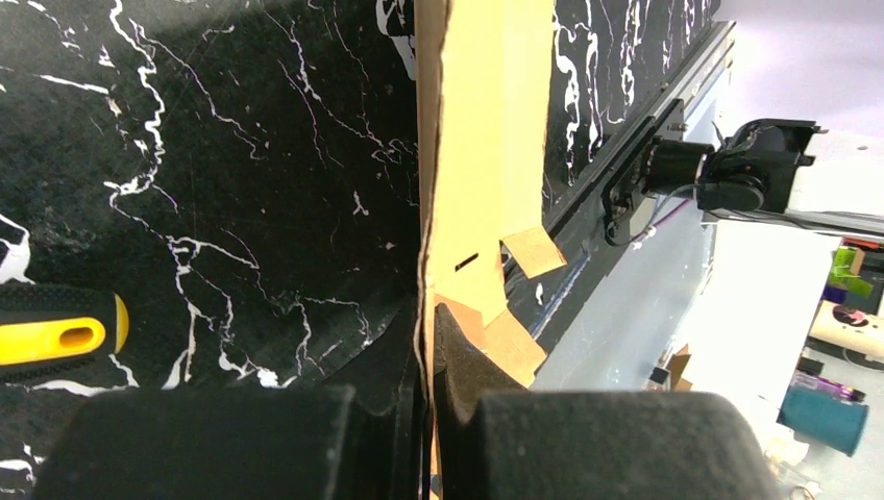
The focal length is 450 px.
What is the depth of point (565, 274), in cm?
45.5
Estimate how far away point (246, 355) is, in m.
0.218
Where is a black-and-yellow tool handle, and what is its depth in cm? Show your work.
Location: (63, 322)
Edges: (64, 286), (64, 359)
Span in pixels = 359 - 286 = 73 px
Physical span ~ 2.3 cm
Distance = focal length * physical span / span in pixels = 450 * 2.3 / 73 = 14.2 cm
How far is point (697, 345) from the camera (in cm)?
248.1
